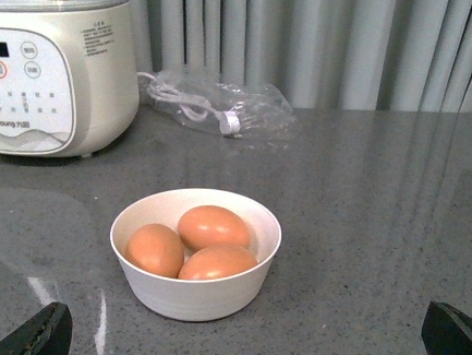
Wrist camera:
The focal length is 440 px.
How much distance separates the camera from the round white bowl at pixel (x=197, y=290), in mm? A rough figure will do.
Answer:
260 mm.
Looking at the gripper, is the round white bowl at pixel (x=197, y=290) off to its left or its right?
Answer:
Left.
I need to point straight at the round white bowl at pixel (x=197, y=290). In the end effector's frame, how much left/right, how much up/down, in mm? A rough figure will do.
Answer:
12 mm left and 98 mm down.
